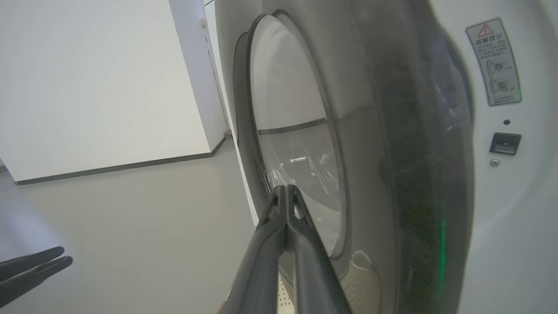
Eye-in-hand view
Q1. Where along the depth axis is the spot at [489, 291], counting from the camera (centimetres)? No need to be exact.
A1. The spot at [489, 291] sits about 24 centimetres away.

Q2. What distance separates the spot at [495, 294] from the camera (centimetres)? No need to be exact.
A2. About 24 centimetres.

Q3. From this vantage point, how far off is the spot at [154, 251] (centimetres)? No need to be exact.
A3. 78 centimetres, roughly.

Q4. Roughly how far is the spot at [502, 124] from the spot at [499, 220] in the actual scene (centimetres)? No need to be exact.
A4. It comes to 10 centimetres.

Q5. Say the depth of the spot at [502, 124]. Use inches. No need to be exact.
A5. The camera is 8 inches from the spot at [502, 124].

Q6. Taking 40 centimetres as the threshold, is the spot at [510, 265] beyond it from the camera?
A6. nope

